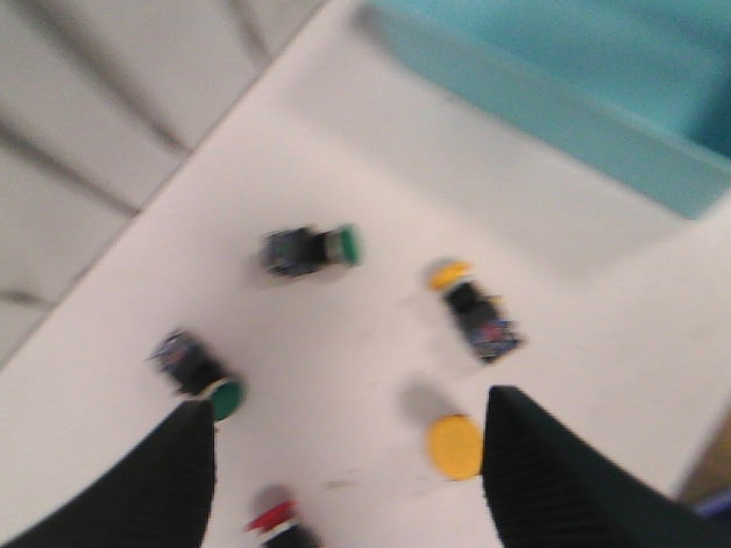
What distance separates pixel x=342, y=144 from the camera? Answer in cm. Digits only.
53.3
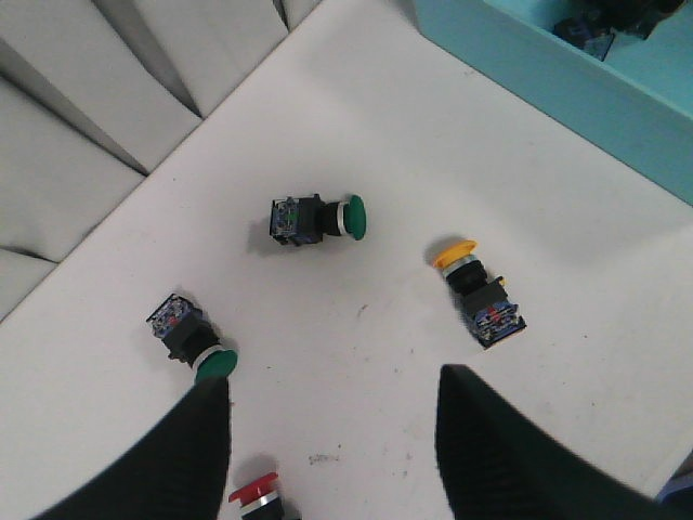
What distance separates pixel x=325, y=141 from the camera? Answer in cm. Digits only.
49.2
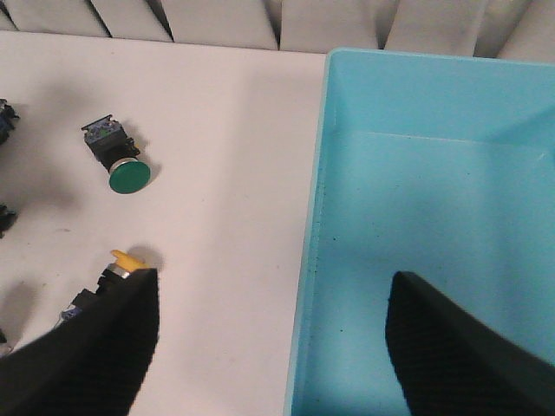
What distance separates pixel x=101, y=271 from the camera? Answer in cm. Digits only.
37.7
